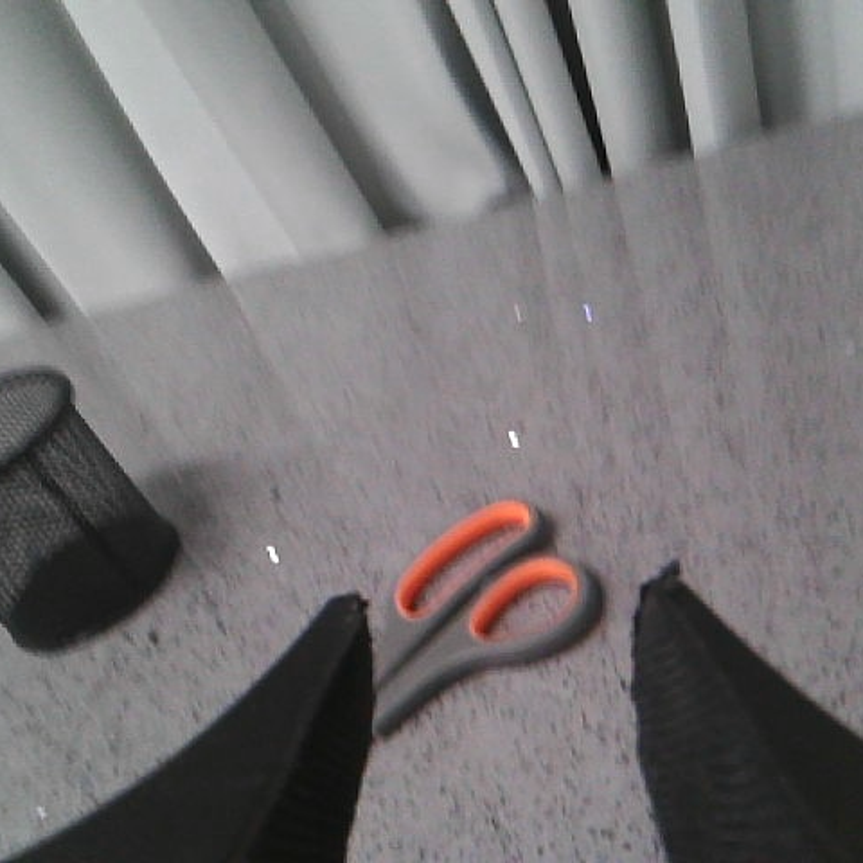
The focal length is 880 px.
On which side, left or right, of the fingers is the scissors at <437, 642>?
Easy: left.
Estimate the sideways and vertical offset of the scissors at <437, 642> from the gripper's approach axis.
It's 0.023 meters to the left and 0.118 meters down.
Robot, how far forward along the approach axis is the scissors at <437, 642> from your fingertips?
Roughly 0.169 meters ahead of the tips.
